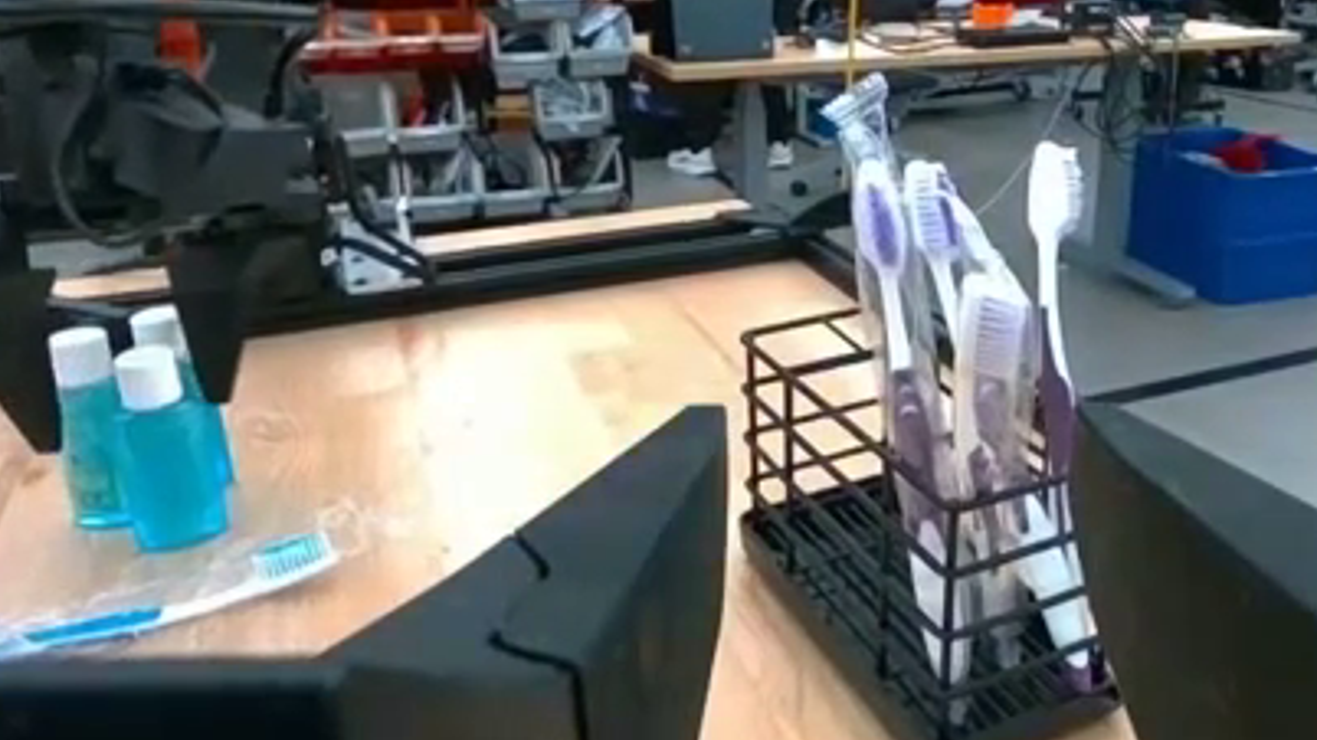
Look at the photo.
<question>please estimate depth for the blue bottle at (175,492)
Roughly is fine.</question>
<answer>18 inches.</answer>
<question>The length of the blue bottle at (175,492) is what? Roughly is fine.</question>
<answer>4 inches.</answer>
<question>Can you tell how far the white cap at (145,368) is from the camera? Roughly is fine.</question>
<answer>17 inches.</answer>
